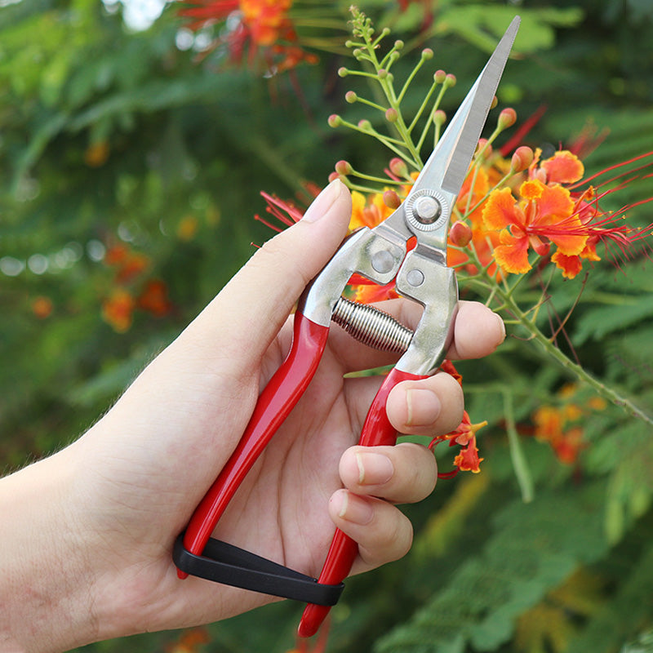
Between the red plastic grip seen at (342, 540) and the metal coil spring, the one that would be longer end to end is the red plastic grip.
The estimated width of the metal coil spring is 11 mm.
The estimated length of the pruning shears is 185 mm.
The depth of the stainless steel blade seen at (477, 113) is 310 mm.
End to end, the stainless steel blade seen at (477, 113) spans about 52 mm.
